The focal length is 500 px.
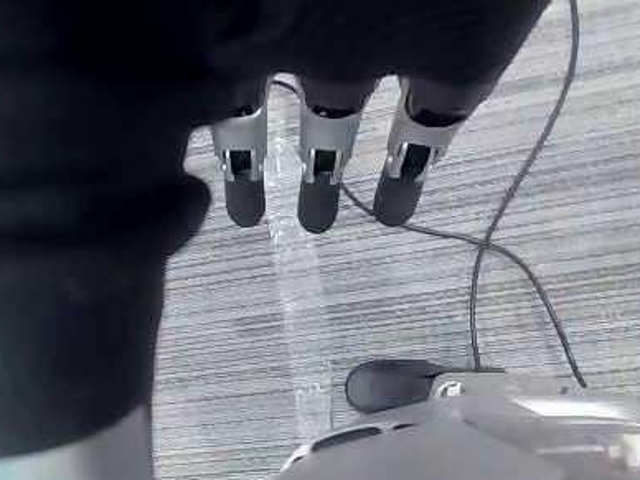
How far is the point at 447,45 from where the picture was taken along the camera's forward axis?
83 mm

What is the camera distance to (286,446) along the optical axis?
614 millimetres

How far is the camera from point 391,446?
0.390ft

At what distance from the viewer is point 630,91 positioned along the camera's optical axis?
70.1 cm

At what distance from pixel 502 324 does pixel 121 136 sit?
25.61 inches

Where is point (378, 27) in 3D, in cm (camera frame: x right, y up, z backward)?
(0.8, 2.9, -7.5)

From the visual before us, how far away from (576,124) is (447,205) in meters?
0.180

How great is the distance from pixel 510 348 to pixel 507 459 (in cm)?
56.3

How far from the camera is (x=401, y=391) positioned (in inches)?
24.52

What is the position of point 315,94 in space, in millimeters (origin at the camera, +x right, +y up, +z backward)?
(-2, 33, -121)

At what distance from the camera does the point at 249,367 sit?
0.642 metres

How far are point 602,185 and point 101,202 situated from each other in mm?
725

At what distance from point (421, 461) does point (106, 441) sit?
0.250 feet

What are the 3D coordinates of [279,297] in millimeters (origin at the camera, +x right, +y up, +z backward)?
(-55, -77, -666)

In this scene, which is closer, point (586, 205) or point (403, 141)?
point (403, 141)

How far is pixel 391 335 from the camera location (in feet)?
2.114

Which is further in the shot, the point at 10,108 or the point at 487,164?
the point at 487,164

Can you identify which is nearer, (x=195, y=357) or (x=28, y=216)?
(x=28, y=216)

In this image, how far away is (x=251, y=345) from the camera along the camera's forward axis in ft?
2.132

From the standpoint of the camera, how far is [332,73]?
0.084 m

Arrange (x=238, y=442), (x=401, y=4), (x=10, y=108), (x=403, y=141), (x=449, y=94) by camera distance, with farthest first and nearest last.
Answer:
(x=238, y=442) → (x=403, y=141) → (x=449, y=94) → (x=401, y=4) → (x=10, y=108)

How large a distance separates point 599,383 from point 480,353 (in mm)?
135

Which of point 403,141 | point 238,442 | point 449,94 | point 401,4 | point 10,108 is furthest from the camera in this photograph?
point 238,442
